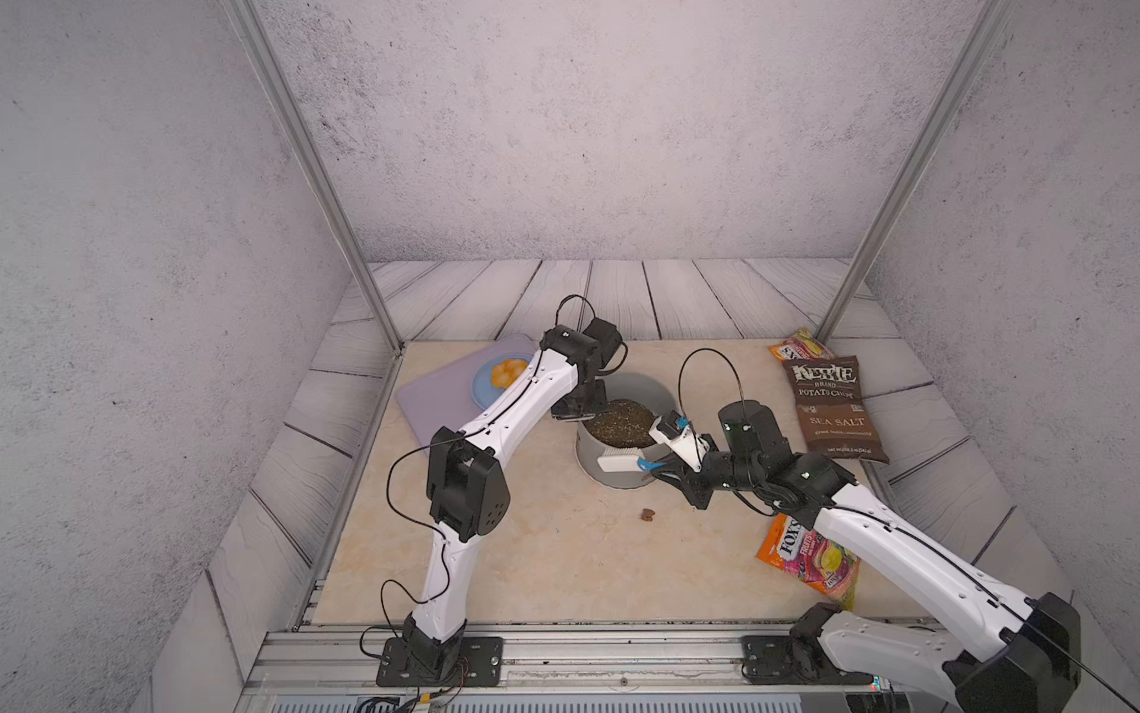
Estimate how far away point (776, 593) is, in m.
0.82
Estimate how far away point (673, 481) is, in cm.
71.6
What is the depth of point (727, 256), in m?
1.07
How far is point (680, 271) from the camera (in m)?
1.10
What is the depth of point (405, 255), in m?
1.06
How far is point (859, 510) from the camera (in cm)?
49.6
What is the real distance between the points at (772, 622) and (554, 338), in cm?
64.9
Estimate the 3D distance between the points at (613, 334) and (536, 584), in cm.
48.5
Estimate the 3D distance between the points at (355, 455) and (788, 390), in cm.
106.1
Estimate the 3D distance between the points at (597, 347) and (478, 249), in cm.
54.9
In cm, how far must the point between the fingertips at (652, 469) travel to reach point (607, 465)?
10.0
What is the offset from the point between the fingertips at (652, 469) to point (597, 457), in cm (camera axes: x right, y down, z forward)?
-9.0, -0.8, 7.0
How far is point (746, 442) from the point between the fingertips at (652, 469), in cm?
21.4
